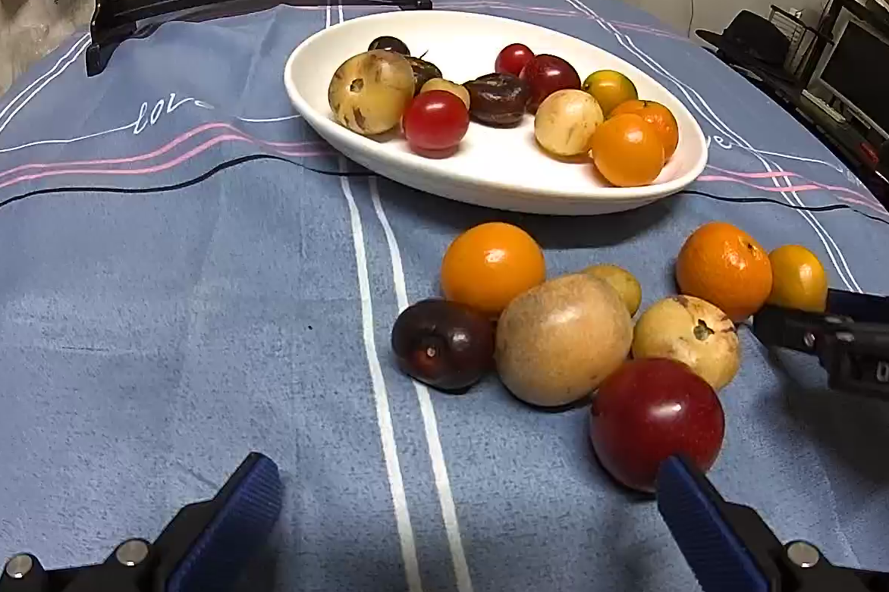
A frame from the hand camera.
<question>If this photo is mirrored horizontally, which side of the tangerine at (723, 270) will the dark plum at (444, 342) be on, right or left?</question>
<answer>right</answer>
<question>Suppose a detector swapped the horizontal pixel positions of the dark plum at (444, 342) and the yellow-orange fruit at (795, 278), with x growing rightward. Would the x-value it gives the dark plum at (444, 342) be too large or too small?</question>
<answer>too large</answer>
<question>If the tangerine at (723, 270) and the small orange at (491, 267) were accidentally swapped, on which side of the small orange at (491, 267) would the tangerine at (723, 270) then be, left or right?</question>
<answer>left</answer>
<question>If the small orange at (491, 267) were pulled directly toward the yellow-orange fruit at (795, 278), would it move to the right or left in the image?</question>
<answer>right</answer>
